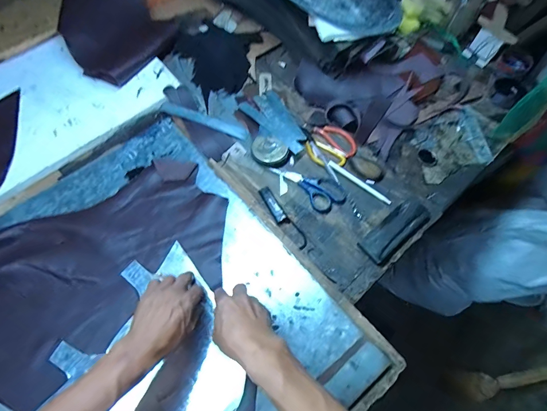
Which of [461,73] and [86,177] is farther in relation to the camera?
[461,73]

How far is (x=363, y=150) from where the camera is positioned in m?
0.688

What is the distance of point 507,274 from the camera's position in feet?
3.228

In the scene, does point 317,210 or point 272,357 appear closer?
point 272,357

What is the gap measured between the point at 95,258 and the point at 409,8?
3.060 feet

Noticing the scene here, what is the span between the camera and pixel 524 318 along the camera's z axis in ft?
4.168

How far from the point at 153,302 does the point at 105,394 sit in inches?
4.54

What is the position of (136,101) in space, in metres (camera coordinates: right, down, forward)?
(-0.304, -0.229, 0.714)

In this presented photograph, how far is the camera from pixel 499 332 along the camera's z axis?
1.254 meters

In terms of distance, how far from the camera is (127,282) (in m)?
0.547

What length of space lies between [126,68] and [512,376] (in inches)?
65.02

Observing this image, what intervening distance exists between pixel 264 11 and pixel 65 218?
26.60 inches

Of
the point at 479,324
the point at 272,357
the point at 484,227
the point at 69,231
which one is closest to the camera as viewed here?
the point at 272,357

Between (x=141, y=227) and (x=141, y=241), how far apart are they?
26mm

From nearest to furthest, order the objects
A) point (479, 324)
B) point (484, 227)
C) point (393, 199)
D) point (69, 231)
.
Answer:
point (69, 231) → point (393, 199) → point (484, 227) → point (479, 324)

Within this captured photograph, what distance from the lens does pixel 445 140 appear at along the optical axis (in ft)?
2.368

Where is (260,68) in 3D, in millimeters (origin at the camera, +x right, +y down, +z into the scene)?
(-33, -338, 793)

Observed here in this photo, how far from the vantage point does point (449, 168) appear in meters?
0.686

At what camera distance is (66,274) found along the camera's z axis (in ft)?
1.789

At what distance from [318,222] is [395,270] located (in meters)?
0.839

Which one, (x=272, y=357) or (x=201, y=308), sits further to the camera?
(x=201, y=308)

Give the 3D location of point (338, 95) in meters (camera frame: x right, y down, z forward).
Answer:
(0.152, -0.261, 0.762)

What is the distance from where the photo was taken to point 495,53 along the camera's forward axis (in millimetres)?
808
